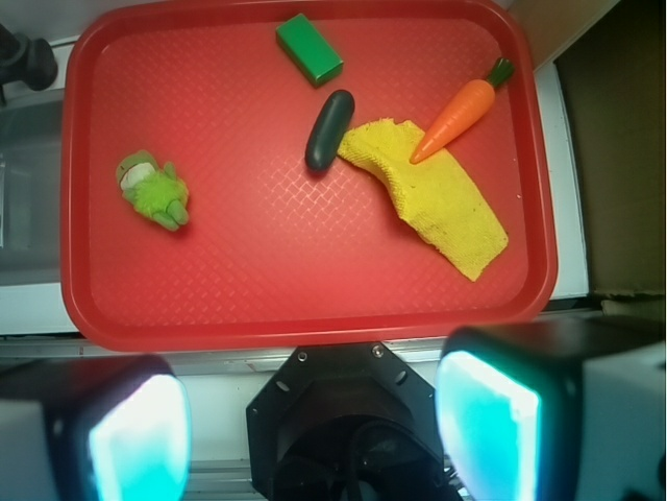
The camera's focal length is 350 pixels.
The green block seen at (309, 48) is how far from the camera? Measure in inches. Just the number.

11.4

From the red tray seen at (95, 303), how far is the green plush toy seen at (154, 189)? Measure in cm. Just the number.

11.3

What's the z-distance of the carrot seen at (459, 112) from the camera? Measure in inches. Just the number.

10.9

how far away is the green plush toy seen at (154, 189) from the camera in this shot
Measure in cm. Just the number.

26.7

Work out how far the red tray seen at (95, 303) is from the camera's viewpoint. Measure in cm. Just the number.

28.6

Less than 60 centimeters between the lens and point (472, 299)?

Yep

